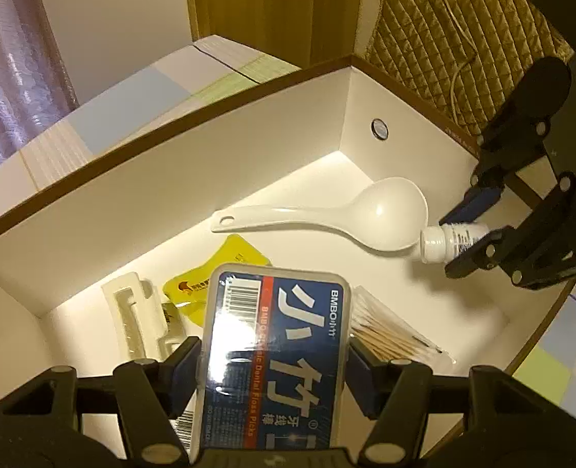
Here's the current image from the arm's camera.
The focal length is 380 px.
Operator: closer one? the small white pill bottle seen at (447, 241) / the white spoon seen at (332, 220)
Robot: The small white pill bottle is closest.
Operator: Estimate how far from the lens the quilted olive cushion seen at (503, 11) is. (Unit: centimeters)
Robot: Somewhere near 56.0cm.
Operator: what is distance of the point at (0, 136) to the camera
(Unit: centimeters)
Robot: Somewhere near 103.6cm.
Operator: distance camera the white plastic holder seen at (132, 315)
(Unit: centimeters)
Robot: Around 25.7cm.
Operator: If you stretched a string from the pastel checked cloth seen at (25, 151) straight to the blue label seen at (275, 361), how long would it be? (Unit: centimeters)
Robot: I get 45.4cm.
